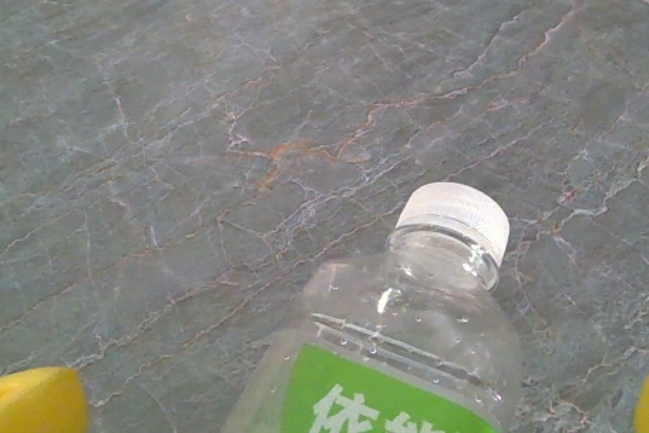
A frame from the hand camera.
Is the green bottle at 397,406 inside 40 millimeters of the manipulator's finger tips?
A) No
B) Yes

B) Yes

